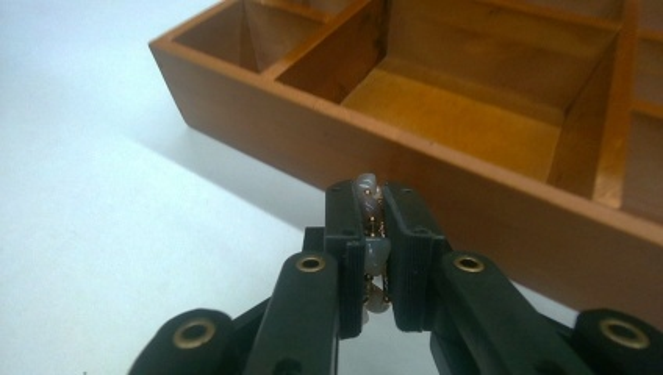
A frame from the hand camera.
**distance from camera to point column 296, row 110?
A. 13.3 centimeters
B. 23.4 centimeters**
A. 13.3 centimeters

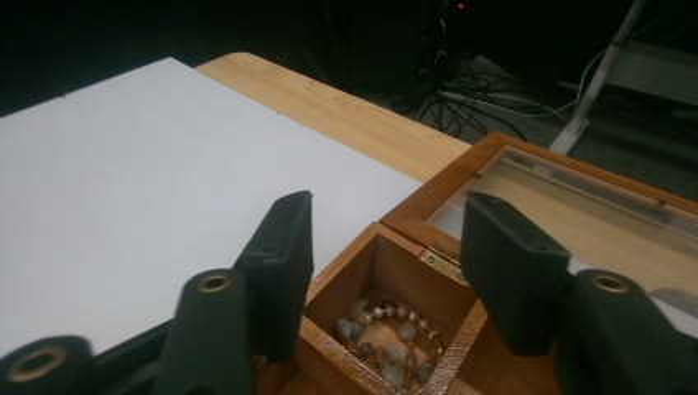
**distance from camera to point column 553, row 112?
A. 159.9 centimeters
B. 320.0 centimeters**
A. 159.9 centimeters

